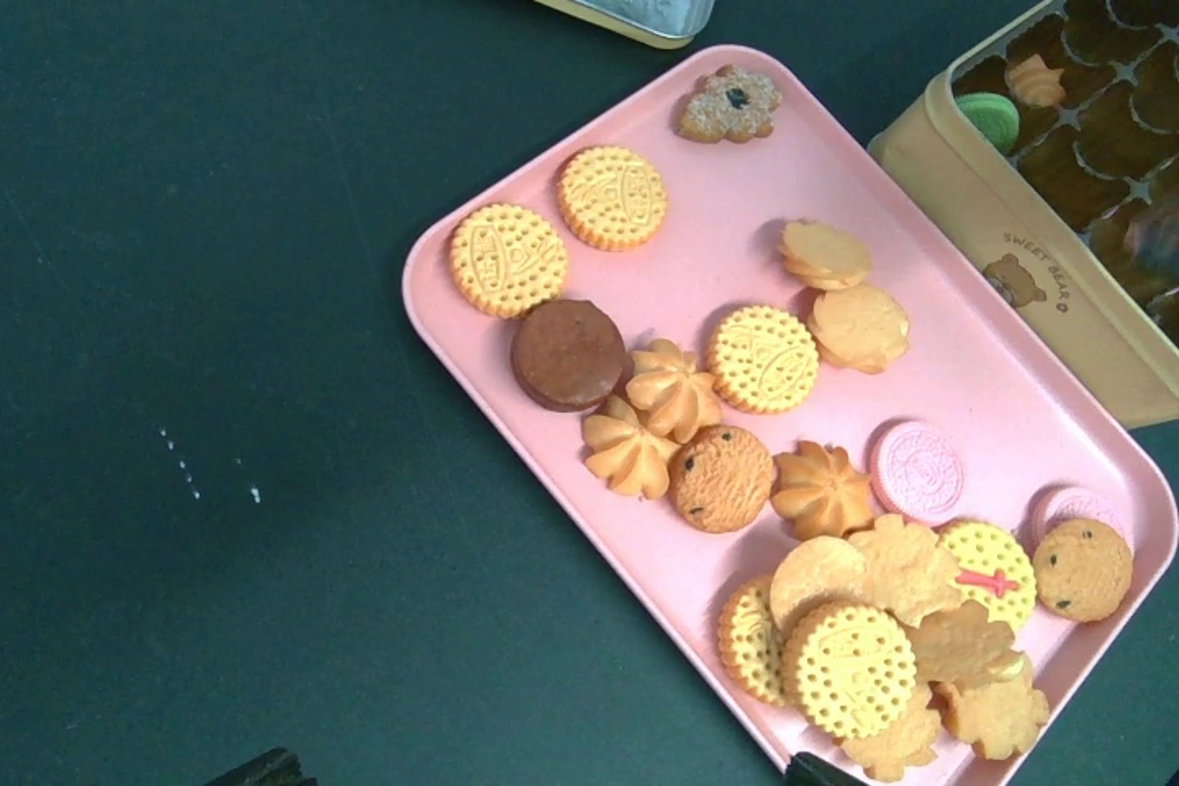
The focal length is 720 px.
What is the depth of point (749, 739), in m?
0.27
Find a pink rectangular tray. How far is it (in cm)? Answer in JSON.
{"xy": [989, 385], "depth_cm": 32.0}
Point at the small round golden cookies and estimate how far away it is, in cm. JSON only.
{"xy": [765, 359], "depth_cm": 29.4}
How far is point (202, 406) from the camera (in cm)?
26.5
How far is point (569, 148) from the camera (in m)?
0.31
